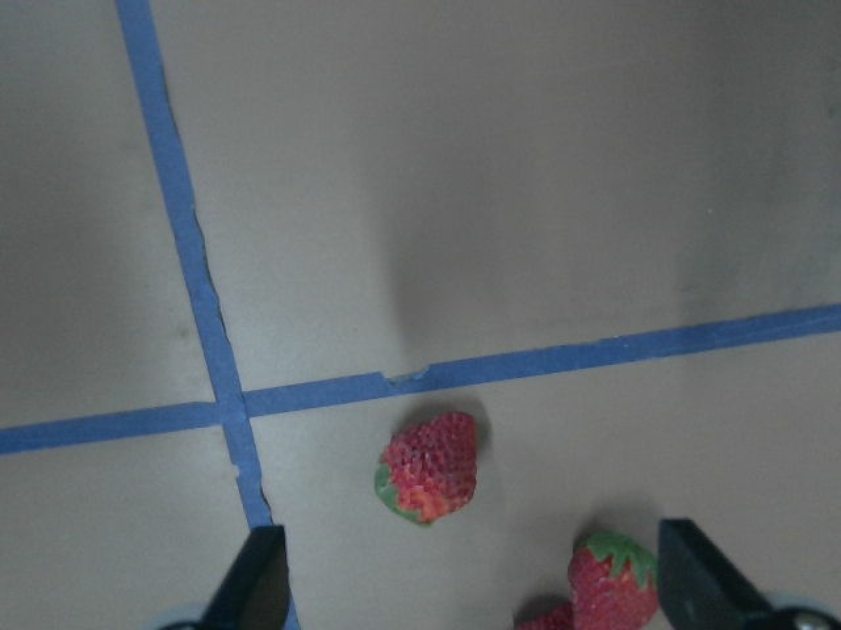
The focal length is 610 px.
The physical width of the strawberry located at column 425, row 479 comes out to 0.035 metres.
